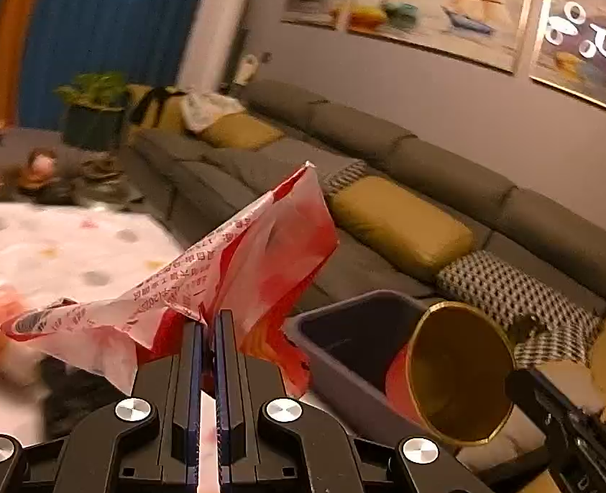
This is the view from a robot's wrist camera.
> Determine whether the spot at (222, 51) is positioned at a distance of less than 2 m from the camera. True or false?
False.
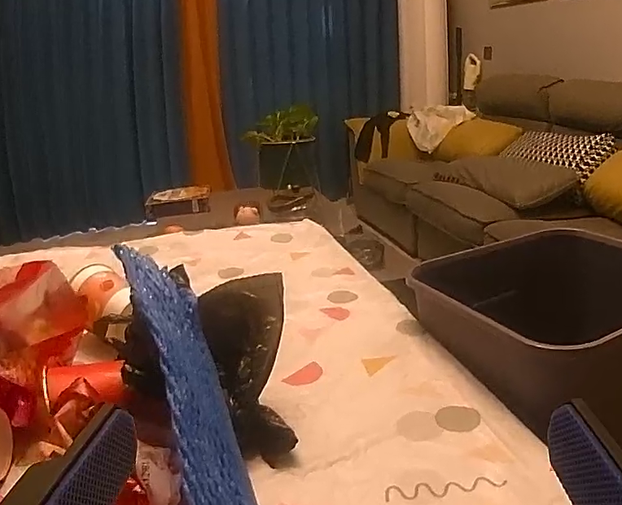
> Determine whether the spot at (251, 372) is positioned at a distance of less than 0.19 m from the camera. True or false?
False.
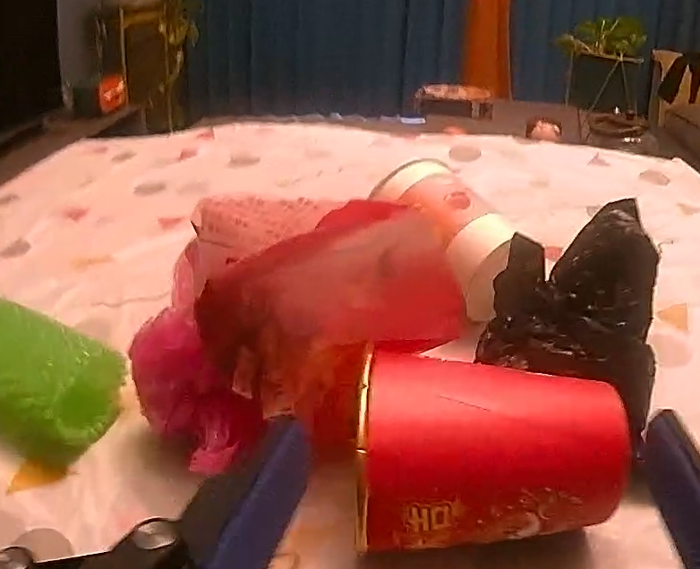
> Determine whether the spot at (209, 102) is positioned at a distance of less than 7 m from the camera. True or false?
True.
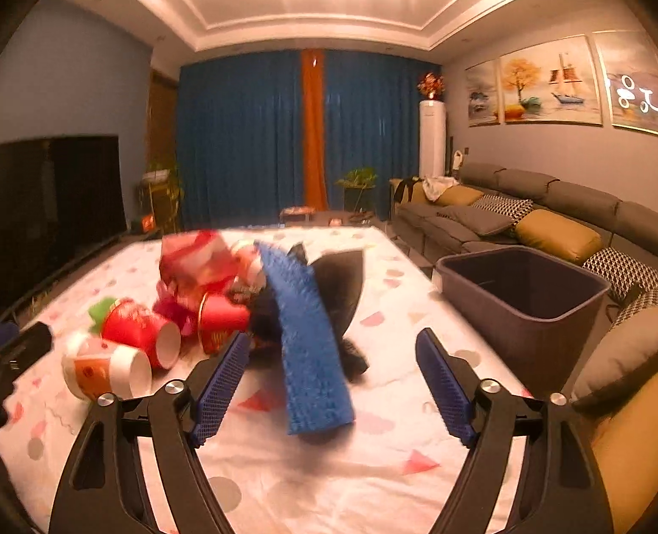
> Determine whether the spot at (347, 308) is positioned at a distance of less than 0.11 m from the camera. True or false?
False.
